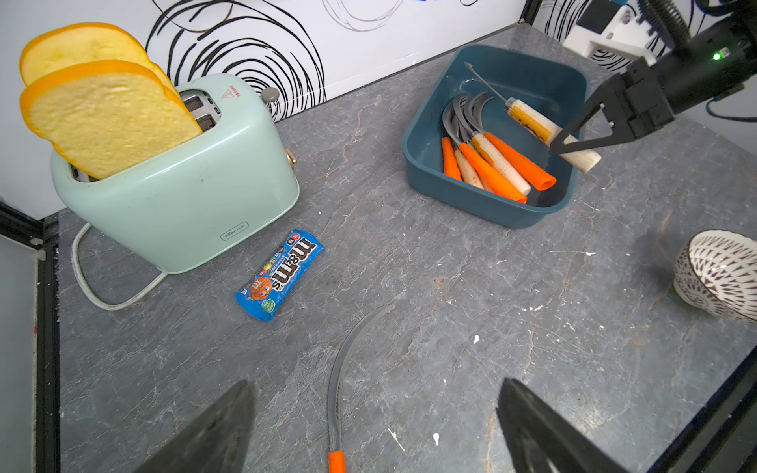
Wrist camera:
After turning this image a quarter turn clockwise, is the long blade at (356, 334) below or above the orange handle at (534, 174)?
Above.

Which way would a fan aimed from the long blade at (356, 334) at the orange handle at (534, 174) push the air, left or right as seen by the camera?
Right.

